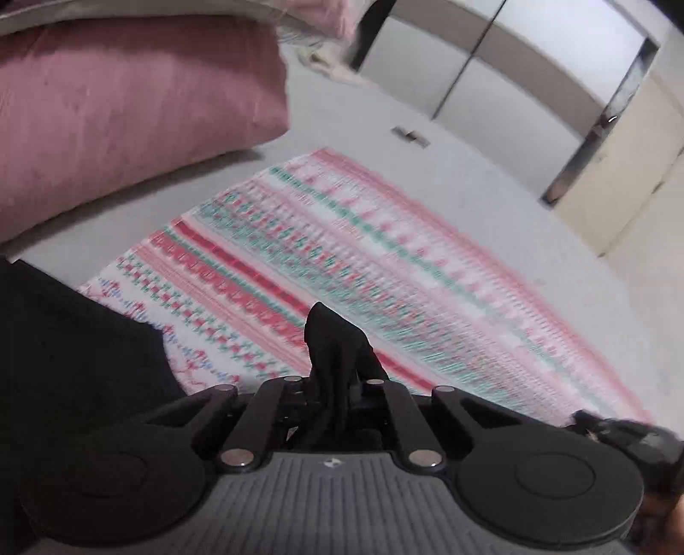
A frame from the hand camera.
the surface at column 156, row 115 distance from the surface at column 441, row 208 (cm) = 44
farther one between the surface at column 348, row 70 and the surface at column 469, row 446 = surface at column 348, row 70
the surface at column 376, row 231 distance from lens (cm) = 36
estimated depth of the surface at column 156, row 115 (cm) = 19
camera-to-surface at column 374, row 38 distance (cm) = 146
depth to the surface at column 152, row 194 (cm) = 26
Distance (the surface at column 469, row 446, the surface at column 152, row 194) (cm) = 31
